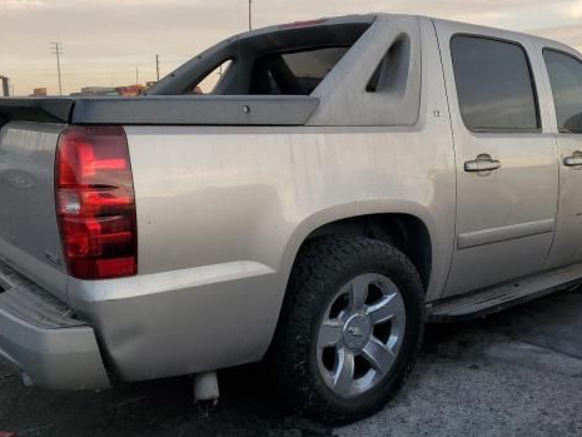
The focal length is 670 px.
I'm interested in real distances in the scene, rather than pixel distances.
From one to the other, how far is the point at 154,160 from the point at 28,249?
0.76m

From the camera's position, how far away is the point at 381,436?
114 inches

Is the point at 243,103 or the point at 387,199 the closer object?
the point at 243,103

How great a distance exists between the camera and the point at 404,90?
3137mm

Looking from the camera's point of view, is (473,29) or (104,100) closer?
(104,100)

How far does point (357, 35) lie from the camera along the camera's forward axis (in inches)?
138

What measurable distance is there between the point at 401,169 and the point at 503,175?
0.79 meters

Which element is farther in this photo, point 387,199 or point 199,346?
point 387,199

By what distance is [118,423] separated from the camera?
3.07 metres

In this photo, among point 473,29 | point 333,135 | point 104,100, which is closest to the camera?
point 104,100

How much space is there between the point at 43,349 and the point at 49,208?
19.0 inches

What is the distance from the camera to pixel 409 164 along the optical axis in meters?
3.06

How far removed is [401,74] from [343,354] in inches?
53.0

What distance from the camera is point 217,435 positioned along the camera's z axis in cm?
295

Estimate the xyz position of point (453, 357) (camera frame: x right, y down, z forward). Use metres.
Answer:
(0.93, 0.79, 3.79)

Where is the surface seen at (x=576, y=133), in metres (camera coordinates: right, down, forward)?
(1.75, -0.52, 4.05)

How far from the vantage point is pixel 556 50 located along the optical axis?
4.17 m

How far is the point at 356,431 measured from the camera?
2956 millimetres

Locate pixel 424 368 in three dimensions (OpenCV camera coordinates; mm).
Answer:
(732, 820, 3632)

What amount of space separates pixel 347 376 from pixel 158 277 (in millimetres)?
1069

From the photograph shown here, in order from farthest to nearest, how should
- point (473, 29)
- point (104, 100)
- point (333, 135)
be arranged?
point (473, 29) → point (333, 135) → point (104, 100)

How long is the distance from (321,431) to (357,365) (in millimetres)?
375

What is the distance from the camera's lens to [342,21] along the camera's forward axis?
11.6ft
